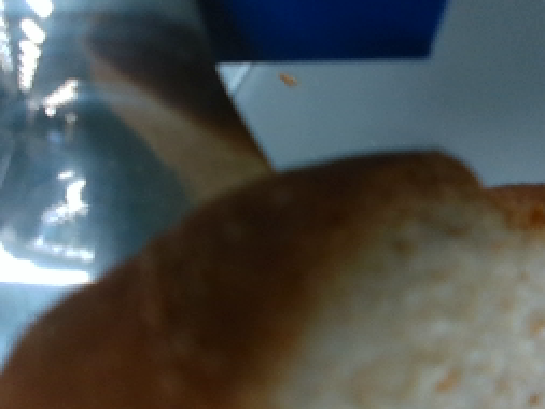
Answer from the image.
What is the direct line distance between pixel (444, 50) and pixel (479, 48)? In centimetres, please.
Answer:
0.9 cm
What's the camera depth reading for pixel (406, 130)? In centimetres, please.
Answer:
14.7 cm
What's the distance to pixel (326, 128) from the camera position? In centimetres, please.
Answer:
14.3 cm
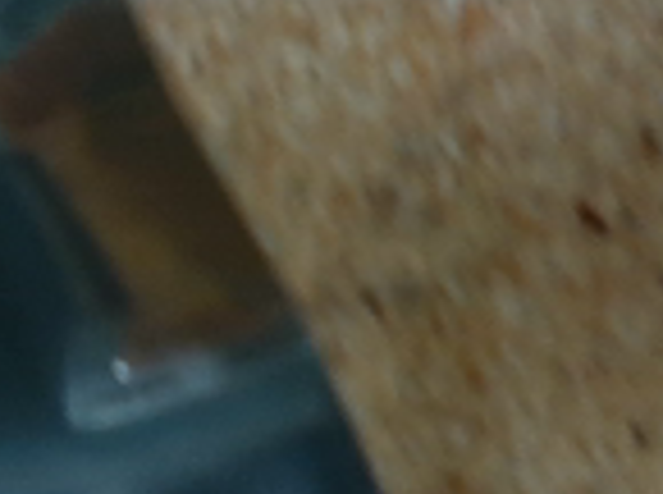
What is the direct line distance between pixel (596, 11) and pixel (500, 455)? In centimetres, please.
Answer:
3.2 cm
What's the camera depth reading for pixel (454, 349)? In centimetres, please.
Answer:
9.9 cm
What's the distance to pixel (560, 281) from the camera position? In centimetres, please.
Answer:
9.8 cm
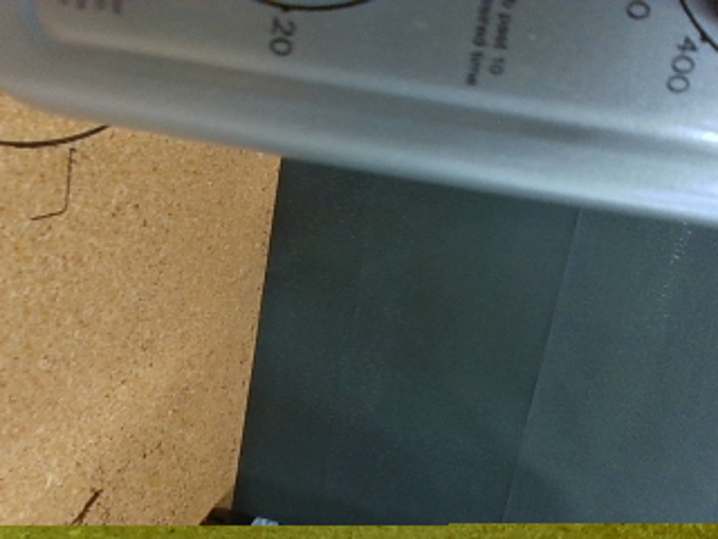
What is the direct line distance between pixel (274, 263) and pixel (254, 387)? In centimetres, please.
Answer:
9.2 cm
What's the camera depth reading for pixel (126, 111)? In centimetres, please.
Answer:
8.8 cm
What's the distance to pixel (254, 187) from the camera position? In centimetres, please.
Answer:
41.4 cm
